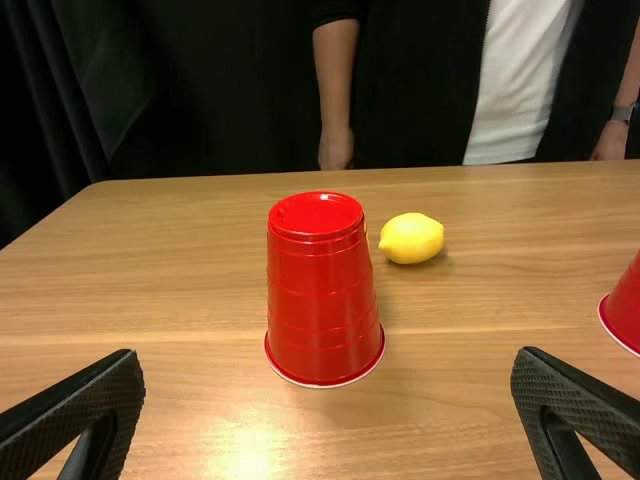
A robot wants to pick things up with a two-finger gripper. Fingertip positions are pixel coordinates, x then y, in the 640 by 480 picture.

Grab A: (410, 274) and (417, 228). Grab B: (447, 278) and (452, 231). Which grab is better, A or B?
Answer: A

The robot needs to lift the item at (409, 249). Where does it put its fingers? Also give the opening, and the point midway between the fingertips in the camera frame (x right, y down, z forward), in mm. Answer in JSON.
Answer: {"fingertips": [[370, 245], [453, 249]], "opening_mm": 80, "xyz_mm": [86, 9, 385]}

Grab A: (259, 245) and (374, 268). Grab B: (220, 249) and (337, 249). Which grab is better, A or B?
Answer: A

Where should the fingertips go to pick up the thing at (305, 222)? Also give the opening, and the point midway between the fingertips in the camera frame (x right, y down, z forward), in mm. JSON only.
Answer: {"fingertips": [[252, 262], [382, 253]], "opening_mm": 87, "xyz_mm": [-4, 13, 262]}

